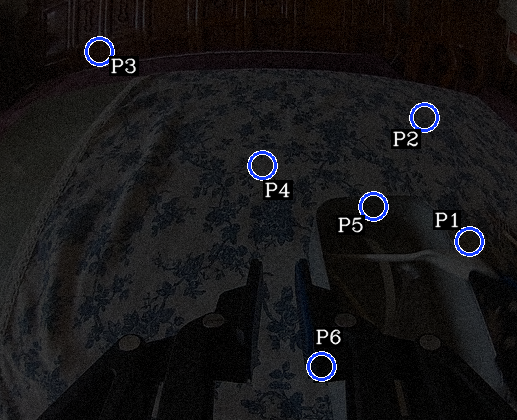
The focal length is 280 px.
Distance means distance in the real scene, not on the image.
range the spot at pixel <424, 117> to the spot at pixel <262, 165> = 36.1 cm
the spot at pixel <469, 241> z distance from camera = 25.7 cm
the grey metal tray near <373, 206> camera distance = 24.0 cm
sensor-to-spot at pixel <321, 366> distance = 6.4 cm
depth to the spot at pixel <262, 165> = 34.5 cm
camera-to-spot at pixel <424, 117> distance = 45.3 cm
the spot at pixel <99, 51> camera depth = 105.6 cm
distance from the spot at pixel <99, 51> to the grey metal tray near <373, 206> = 147.1 cm
